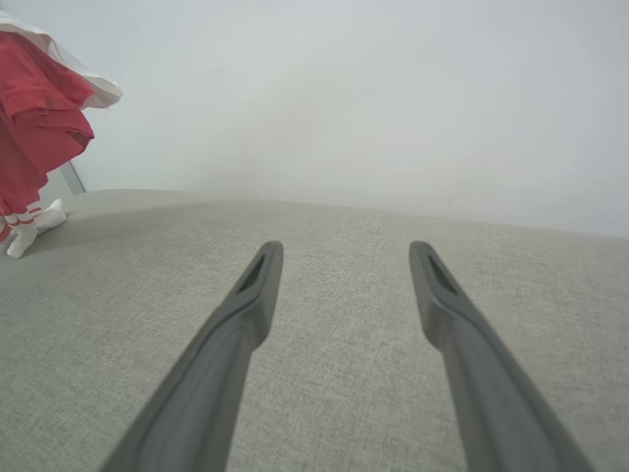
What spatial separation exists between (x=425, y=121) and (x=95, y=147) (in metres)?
0.809

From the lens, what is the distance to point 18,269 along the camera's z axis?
340 millimetres

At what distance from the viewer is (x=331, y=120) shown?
510 mm

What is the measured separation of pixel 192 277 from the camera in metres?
0.282

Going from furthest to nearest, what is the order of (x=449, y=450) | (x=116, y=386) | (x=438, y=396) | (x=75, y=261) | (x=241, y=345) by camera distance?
1. (x=75, y=261)
2. (x=116, y=386)
3. (x=438, y=396)
4. (x=449, y=450)
5. (x=241, y=345)

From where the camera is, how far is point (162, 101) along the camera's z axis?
0.654 metres

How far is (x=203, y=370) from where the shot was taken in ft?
0.222

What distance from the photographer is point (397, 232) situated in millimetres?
319

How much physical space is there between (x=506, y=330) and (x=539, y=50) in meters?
0.355

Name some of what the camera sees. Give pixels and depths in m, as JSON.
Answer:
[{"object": "garment", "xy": [3, 118], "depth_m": 0.276}]

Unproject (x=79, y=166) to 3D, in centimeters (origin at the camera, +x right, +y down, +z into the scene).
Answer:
(-64.0, -18.9, 91.0)

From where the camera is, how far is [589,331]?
180 millimetres

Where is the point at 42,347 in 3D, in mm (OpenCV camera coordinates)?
(-190, 78, 233)

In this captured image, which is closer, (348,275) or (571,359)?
(571,359)

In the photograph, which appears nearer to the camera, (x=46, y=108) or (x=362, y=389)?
(x=362, y=389)

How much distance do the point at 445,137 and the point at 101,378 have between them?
46.1cm

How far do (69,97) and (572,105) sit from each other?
1.755ft

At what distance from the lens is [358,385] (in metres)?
0.173
